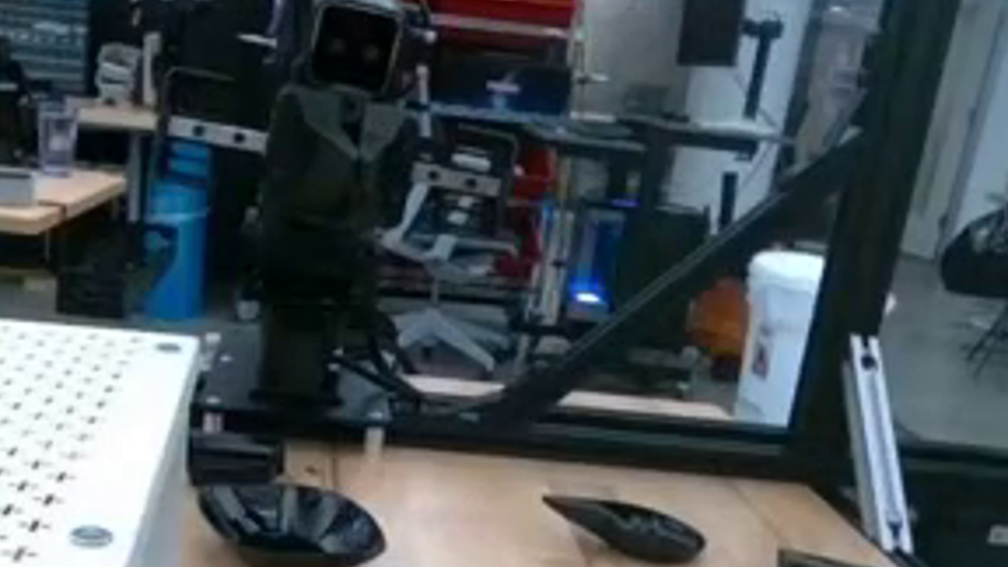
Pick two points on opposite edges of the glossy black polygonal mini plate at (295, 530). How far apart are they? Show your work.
Real span ≈ 8.4 cm
Opposite edges: (215, 530), (379, 530)
Span in pixels = 379 − 215 = 164 px
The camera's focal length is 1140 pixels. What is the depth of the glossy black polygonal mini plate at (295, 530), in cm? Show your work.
Depth = focal length × real span / span in pixels = 1140 × 8.4 / 164 = 58.4 cm
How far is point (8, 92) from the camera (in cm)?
220.5
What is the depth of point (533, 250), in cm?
420.0
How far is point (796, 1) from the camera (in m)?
4.10
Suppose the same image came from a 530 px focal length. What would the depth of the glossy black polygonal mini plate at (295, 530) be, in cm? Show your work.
Depth = focal length × real span / span in pixels = 530 × 8.4 / 164 = 27.1 cm
